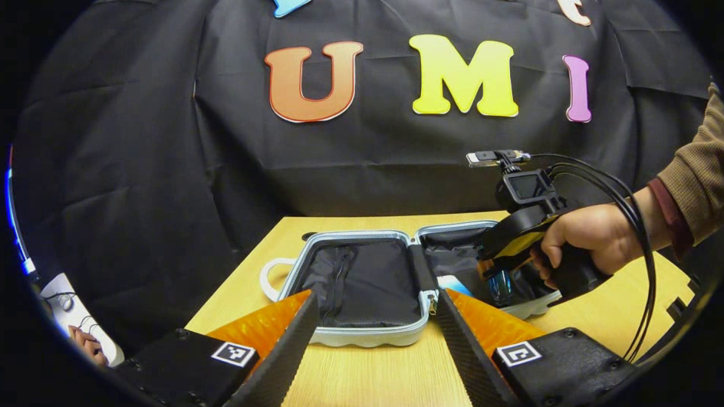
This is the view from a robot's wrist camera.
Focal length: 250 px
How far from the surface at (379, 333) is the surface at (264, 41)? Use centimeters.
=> about 90.0 cm
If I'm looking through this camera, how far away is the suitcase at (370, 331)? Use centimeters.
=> about 25.8 cm
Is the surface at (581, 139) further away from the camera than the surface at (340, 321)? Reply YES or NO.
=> YES
